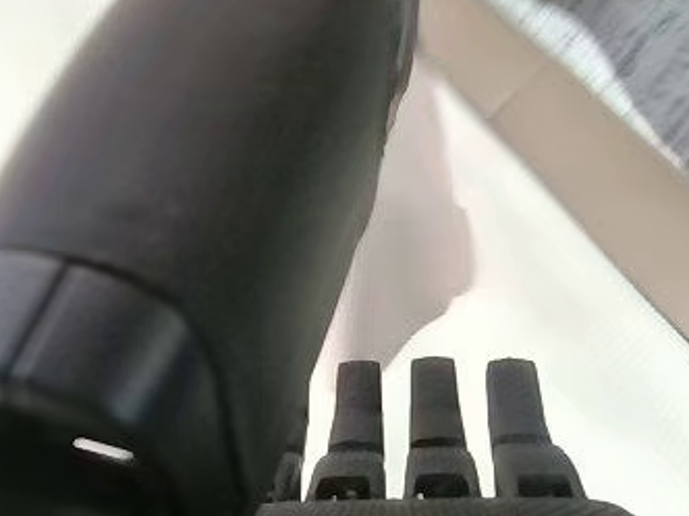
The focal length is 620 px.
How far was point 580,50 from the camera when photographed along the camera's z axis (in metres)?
0.650

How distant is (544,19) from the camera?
66.5 centimetres

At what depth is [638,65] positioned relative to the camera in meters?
0.631

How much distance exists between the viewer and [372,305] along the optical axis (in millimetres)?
319
